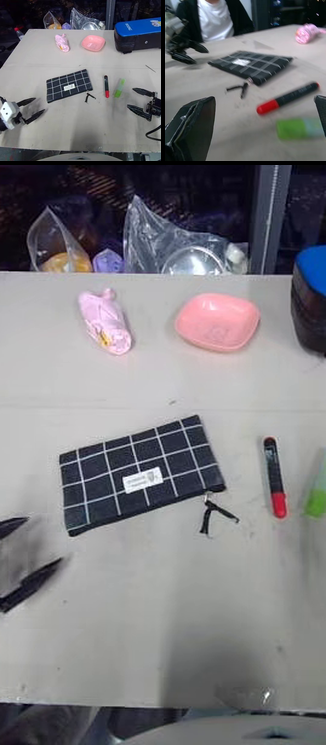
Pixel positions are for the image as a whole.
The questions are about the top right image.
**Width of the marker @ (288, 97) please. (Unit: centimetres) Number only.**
1.5

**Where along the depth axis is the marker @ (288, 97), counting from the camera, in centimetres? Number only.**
22.6

